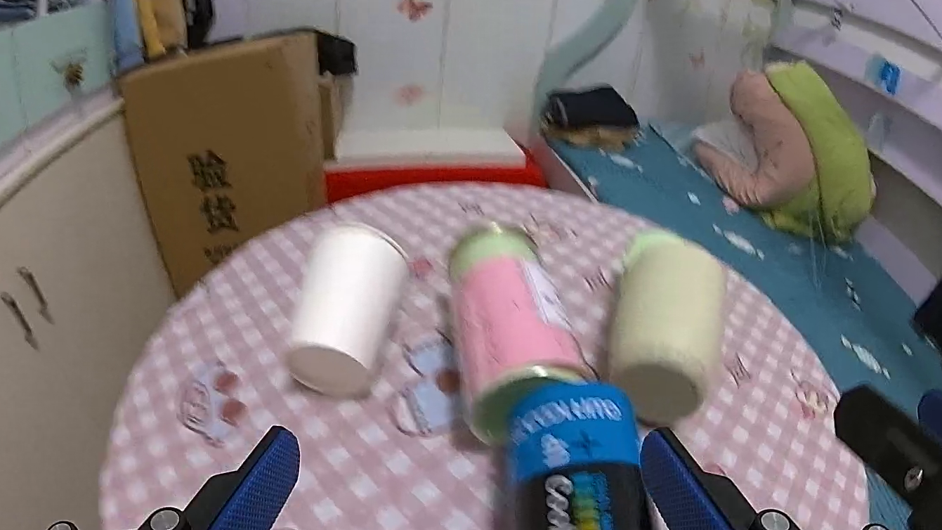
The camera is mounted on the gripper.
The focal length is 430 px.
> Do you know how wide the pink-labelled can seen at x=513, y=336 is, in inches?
2.5 in
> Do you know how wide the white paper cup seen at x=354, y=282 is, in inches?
2.2 in
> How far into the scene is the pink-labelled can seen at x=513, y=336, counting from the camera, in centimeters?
21.4 cm
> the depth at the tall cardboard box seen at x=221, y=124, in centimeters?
77.8 cm
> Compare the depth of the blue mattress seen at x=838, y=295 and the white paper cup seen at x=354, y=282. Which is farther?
the blue mattress
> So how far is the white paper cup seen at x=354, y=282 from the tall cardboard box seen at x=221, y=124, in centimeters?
81.7 cm
